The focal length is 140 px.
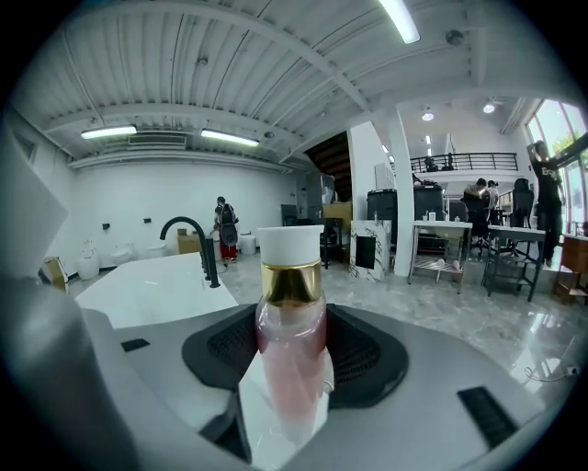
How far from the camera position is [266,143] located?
120.69 inches

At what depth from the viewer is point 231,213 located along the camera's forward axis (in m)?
2.802

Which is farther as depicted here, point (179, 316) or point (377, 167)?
point (377, 167)

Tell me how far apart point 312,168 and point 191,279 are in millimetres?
4649

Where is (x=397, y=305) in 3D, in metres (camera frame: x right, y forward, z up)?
(0.987, 1.085, -0.662)

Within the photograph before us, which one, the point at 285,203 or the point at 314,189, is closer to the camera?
the point at 314,189

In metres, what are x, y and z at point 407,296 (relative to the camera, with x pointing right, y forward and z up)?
(1.204, 1.185, -0.636)

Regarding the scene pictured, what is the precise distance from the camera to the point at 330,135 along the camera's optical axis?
249.5 cm

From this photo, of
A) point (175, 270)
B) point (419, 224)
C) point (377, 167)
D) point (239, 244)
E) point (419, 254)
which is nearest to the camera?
point (175, 270)

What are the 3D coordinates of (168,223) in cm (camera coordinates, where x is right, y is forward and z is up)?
(-53.8, 47.1, 6.1)

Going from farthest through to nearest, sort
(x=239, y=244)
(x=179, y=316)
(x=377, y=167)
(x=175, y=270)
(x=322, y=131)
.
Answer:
(x=239, y=244)
(x=377, y=167)
(x=322, y=131)
(x=175, y=270)
(x=179, y=316)

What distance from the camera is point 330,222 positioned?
227.3 centimetres

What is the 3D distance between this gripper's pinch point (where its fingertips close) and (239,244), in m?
3.873

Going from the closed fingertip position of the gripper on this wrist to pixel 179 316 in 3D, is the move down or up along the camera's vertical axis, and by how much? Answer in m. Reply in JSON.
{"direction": "down", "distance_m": 0.187}

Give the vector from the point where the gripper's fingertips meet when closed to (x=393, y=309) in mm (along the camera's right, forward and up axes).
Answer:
(923, 941, -618)

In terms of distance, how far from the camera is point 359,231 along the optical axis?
1.762 m

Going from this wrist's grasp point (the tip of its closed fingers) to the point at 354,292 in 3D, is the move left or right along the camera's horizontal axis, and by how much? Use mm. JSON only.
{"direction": "right", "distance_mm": 684}

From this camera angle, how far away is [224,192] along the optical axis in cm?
348.0

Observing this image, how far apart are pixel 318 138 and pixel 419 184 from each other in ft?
7.137

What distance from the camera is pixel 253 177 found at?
3.949 meters

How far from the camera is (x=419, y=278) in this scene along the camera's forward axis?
1.509 m

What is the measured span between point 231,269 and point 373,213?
2.765 meters

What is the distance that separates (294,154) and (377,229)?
2.946 meters

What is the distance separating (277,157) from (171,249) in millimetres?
3893

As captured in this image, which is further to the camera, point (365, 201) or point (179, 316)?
point (365, 201)

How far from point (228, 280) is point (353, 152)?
3.125 meters

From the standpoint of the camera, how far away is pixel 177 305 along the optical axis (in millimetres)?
374
